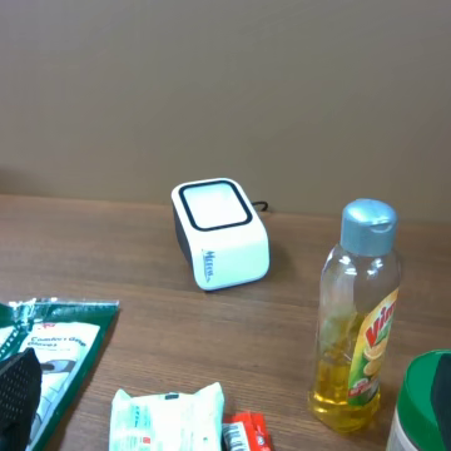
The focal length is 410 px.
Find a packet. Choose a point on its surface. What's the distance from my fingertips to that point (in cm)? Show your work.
Where the fingertips would meet: at (235, 373), depth ≈ 9.5 cm
Packet: at (169, 421), depth ≈ 27.0 cm
Ahead = object depth - fingertip depth = 27.0 - 9.5 = 17.5 cm
Right of the fingertips ≈ -4.4 cm
Down from the fingertips ≈ 9.7 cm
Straight-line distance = √(ahead² + right² + down²) = √(17.5² + (-4.4)² + 9.7²) = 20.5 cm
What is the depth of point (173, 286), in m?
0.458
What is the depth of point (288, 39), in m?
0.526
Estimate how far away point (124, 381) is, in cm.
33.3
